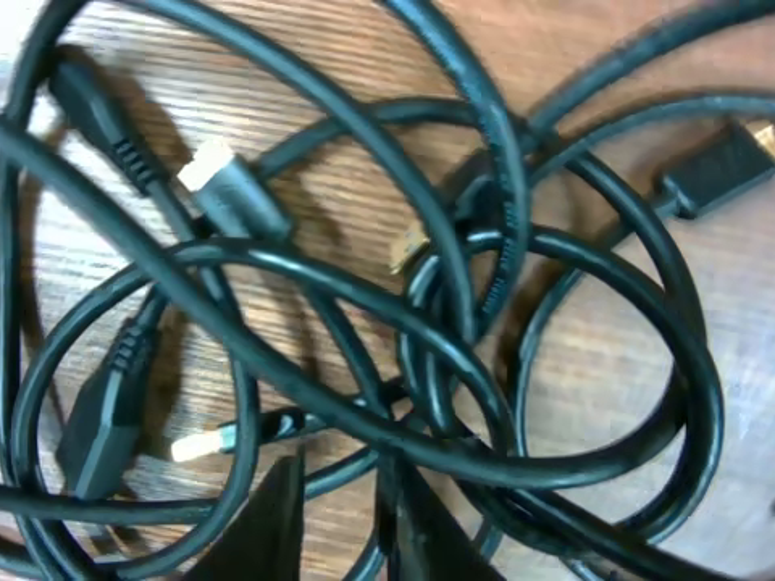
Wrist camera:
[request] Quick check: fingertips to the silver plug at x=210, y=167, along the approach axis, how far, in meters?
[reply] 0.047 m
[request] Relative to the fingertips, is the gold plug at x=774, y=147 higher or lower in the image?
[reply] higher
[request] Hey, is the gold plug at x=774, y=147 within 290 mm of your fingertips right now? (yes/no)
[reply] yes
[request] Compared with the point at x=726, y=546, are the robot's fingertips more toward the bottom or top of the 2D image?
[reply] top
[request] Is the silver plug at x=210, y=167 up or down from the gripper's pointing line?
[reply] up
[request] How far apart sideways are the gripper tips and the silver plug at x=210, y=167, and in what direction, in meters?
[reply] left: 0.031 m
